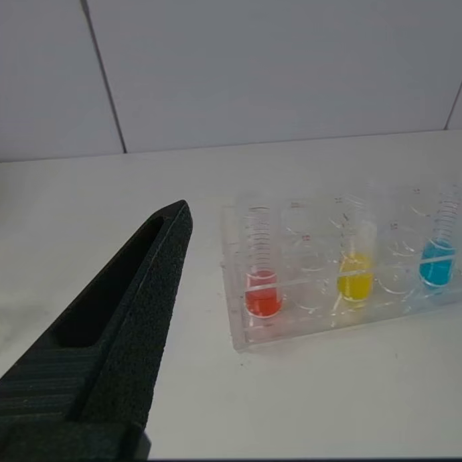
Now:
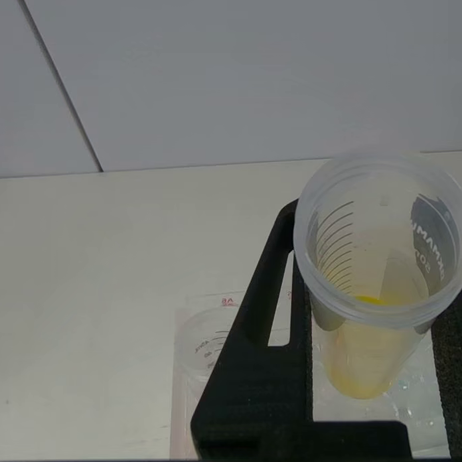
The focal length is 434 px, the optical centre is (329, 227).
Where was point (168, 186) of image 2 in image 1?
[183, 162]
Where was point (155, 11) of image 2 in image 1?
[187, 25]
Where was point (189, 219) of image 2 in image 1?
[203, 184]
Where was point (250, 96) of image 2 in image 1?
[248, 88]
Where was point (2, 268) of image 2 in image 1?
[62, 221]
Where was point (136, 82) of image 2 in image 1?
[168, 78]
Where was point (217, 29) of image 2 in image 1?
[229, 38]
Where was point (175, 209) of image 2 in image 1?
[191, 178]
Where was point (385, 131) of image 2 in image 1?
[347, 117]
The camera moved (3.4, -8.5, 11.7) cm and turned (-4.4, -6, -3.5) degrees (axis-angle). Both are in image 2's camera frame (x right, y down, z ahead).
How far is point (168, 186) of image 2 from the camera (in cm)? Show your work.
Match in image 1: (183, 162)
Lens distortion: small
Corrected for the turn = (183, 162) rotated by (4.4, 6, 3.5) degrees = (235, 122)
Disparity in x = 235 - 168 = 67 px
Pixels from centre = 235 - 329 = -94 px
Depth = (focal length · move right - pixels from centre · move ahead) / disparity = (434 · 3.4 - (-94) · 11.7) / 67 = (1475.6 - (-1099.8)) / 67 = 2575.4 / 67 = 38.4 cm
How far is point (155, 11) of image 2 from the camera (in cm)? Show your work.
Match in image 1: (187, 25)
Lens distortion: small
Corrected for the turn = (187, 25) rotated by (4.4, 6, 3.5) degrees = (245, -18)
Disparity in x = 245 - 155 = 90 px
Pixels from centre = 245 - 329 = -84 px
Depth = (focal length · move right - pixels from centre · move ahead) / disparity = (434 · 3.4 - (-84) · 11.7) / 90 = (1475.6 - (-982.8)) / 90 = 2458.4 / 90 = 27.3 cm
